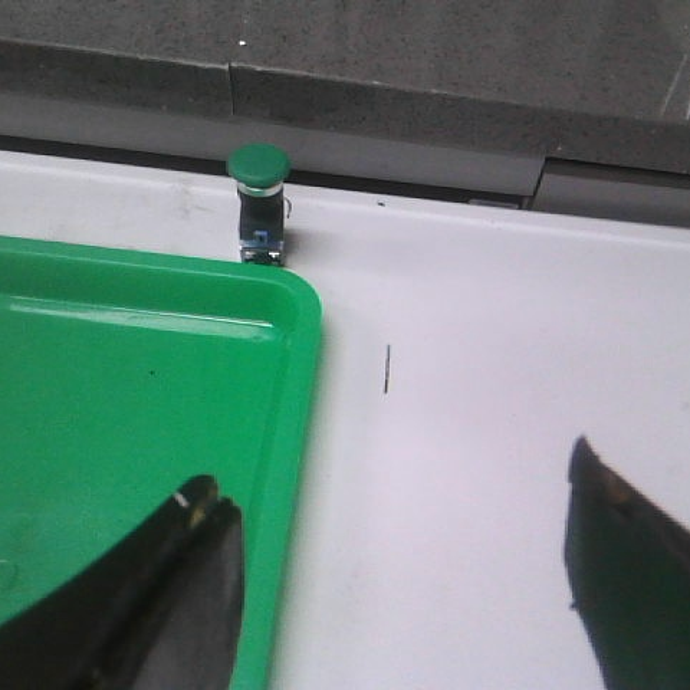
How much left-right adjustment before the fingers are lined up with the green button?
Options: left 8.2 centimeters | right 8.2 centimeters

left 8.2 centimeters

Does the TCP fall short of the green button after 70 centimeters along its heading?
Options: Yes | No

No

by how far is the green button above or below the gripper axis in the wrist cam image
Measure in centimeters.

up 1.1 centimeters

